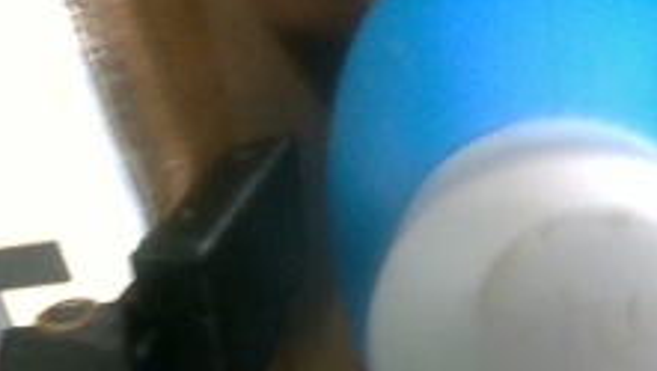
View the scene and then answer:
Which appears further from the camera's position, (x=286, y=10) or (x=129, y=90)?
(x=286, y=10)

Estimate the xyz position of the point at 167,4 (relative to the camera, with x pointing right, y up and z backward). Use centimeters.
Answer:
(-2.1, 2.5, -9.1)

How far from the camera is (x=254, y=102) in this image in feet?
0.382

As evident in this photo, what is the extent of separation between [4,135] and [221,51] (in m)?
0.235

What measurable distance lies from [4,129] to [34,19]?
5.4cm

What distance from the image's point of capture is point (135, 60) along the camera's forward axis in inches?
3.26

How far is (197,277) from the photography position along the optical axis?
67mm

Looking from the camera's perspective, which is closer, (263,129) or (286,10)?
(263,129)

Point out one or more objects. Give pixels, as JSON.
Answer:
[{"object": "white cap", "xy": [554, 283]}]

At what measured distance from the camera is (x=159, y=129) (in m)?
0.085

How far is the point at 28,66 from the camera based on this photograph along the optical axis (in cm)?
29.0

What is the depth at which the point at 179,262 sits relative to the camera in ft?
0.220

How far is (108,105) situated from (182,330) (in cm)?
3.0

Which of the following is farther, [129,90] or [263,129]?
[263,129]

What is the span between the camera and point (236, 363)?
73 millimetres

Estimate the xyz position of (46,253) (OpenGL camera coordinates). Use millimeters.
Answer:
(-129, -31, -326)

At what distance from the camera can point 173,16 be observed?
92mm

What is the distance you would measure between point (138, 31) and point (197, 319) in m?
0.037
